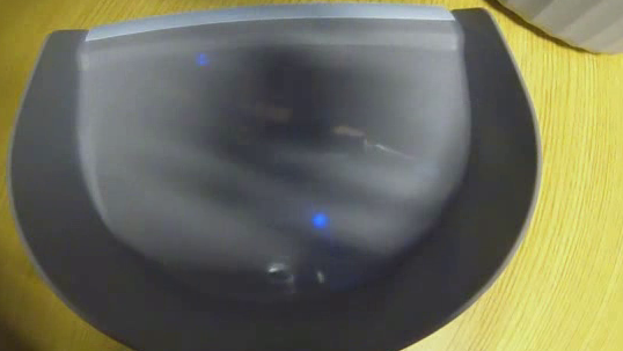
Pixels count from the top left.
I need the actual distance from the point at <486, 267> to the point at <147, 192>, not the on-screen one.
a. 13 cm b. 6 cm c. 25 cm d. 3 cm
a
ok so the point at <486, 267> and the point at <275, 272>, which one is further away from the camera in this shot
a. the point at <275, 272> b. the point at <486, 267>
a
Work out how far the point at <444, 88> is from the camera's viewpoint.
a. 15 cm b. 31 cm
a
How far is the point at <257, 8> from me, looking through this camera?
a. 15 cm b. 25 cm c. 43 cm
a
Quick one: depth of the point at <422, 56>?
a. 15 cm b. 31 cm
a
